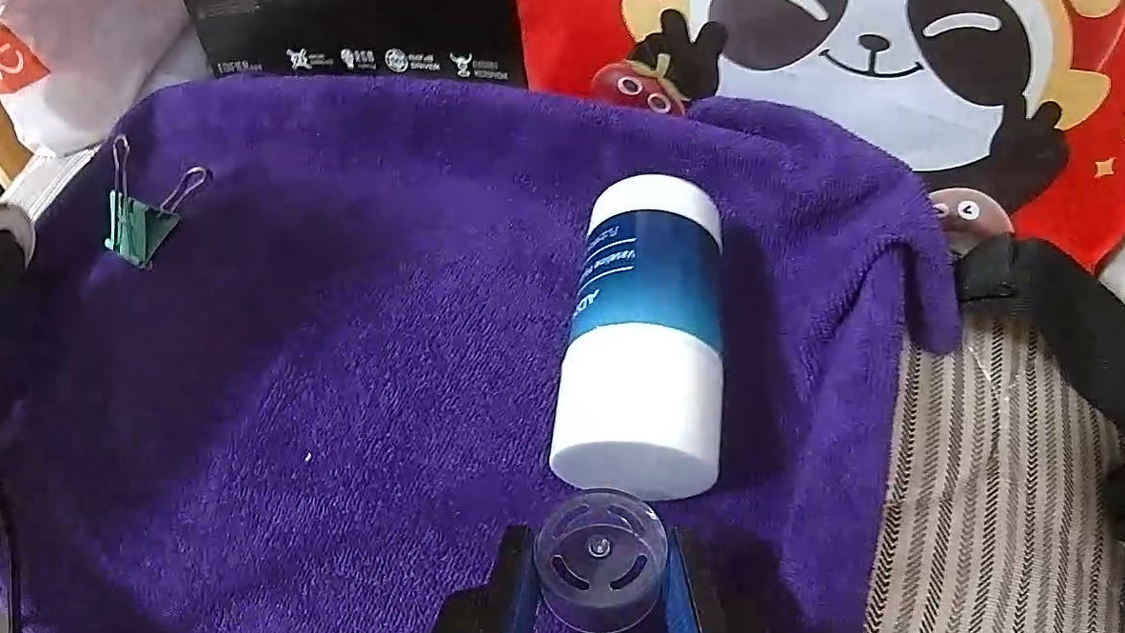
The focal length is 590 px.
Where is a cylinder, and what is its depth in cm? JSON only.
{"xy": [639, 389], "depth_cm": 11.4}
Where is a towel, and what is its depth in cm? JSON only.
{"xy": [253, 450], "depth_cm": 14.5}
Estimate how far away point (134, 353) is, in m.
0.163
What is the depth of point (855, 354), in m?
0.126
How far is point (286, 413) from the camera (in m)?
0.150
